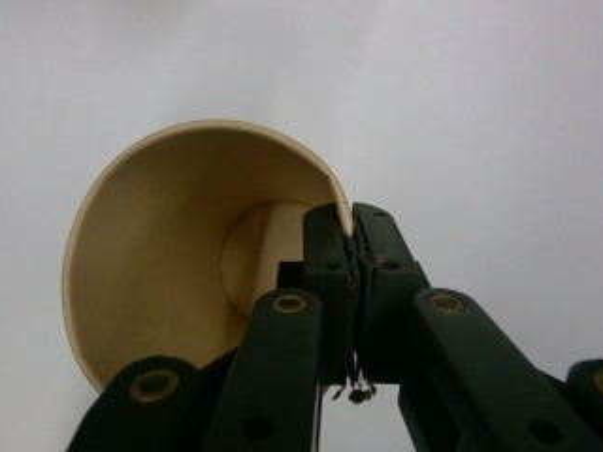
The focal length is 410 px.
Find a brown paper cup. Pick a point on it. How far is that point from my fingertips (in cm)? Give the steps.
Where the fingertips would meet: at (342, 249), depth ≈ 11.2 cm
Brown paper cup: at (187, 230), depth ≈ 14.7 cm
Ahead = object depth - fingertip depth = 14.7 - 11.2 = 3.5 cm
Right of the fingertips ≈ -5.2 cm
Down from the fingertips ≈ -0.5 cm
Straight-line distance = sqrt(ahead^2 + right^2 + down^2) = sqrt(3.5^2 + (-5.2)^2 + (-0.5)^2) = 6.3 cm
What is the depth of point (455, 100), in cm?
24.0
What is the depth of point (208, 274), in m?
0.167
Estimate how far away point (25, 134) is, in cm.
25.6
